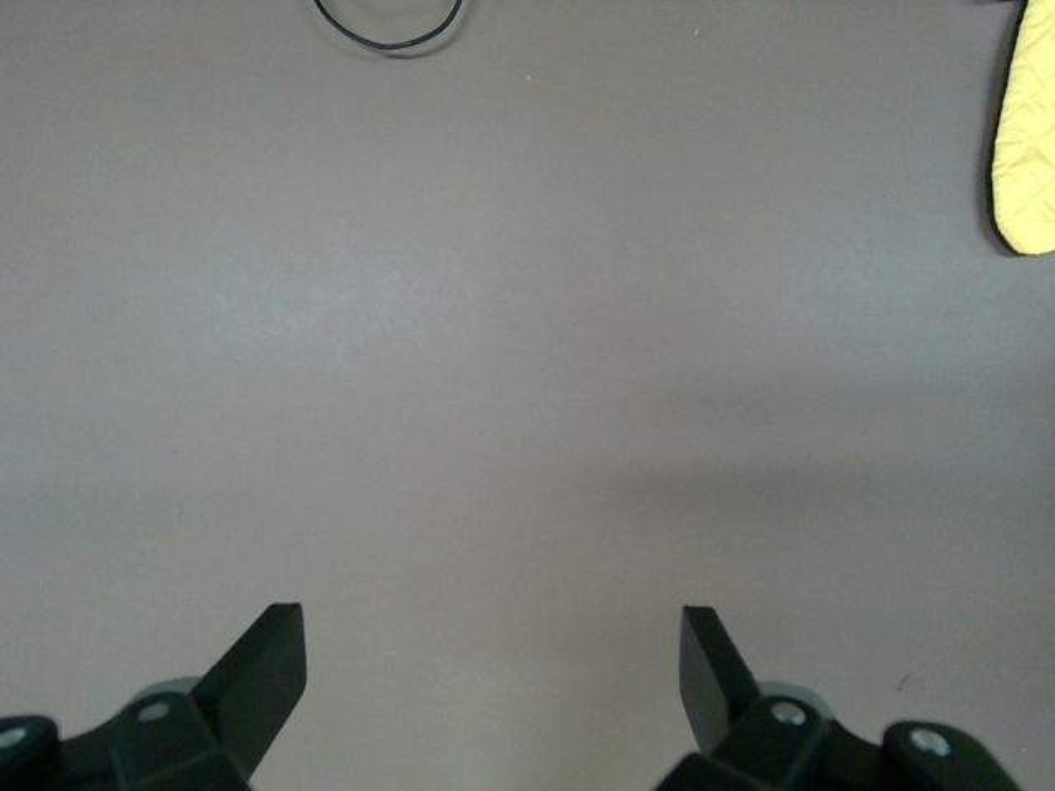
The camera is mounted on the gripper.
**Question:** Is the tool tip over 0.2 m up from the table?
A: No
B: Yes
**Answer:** B

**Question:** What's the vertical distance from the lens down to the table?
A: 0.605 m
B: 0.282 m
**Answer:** A

